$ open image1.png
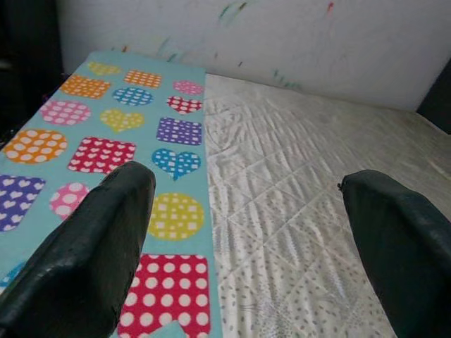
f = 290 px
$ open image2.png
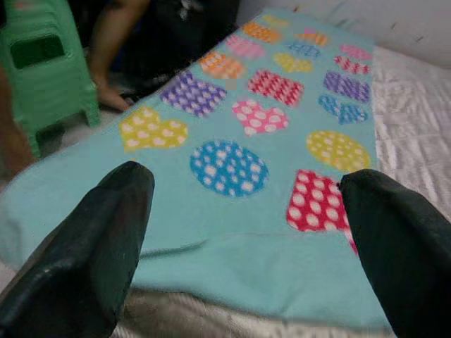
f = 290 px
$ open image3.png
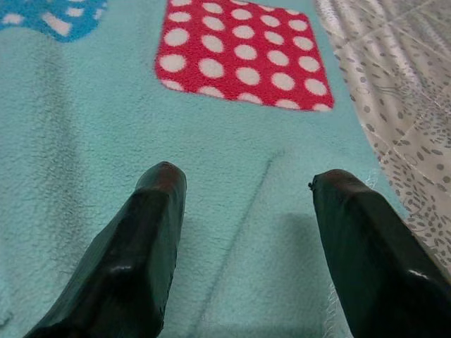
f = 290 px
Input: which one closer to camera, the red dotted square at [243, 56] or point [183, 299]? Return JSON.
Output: {"answer": "point [183, 299]"}
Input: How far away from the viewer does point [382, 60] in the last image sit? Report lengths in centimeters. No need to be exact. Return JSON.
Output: {"answer_cm": 29}
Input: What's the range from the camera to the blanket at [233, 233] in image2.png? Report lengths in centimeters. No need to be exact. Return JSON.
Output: {"answer_cm": 38}
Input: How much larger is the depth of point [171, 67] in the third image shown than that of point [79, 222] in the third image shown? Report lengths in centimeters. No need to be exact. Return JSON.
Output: {"answer_cm": 8}
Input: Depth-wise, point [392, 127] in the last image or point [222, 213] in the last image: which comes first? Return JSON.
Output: {"answer": "point [222, 213] in the last image"}
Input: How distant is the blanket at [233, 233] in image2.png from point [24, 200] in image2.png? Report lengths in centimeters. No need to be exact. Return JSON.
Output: {"answer_cm": 27}
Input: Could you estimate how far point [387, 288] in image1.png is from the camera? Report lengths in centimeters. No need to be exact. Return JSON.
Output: {"answer_cm": 8}
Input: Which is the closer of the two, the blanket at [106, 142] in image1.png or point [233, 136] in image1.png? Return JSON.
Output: {"answer": "blanket at [106, 142] in image1.png"}
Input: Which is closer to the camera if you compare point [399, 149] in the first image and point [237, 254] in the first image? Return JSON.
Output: {"answer": "point [237, 254] in the first image"}
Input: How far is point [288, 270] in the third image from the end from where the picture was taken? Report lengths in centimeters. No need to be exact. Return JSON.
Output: {"answer_cm": 55}
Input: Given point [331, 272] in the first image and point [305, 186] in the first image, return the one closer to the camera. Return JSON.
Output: {"answer": "point [331, 272] in the first image"}
